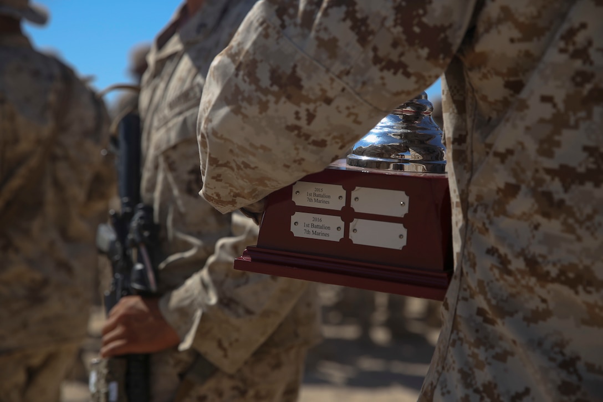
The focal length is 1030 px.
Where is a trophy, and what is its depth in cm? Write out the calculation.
Location: (367, 213)
Opposite edges: (244, 270), (444, 166)
Size in pixels = √((444 − 244)² + (270 − 166)²) = 225 px
Real size ≈ 28.8 cm
Depth = focal length × real size ÷ size in pixels = 1030 × 28.8 ÷ 225 = 131.8 cm
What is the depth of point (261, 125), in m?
1.237
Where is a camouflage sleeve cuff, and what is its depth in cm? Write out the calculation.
Location: (183, 311)
Opposite edges: (182, 350), (185, 281)
Size in pixels = √((185 − 182)² + (350 − 281)²) = 69 px
Real size ≈ 11.7 cm
Depth = focal length × real size ÷ size in pixels = 1030 × 11.7 ÷ 69 = 174.7 cm
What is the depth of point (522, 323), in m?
1.189
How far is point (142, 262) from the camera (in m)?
1.855
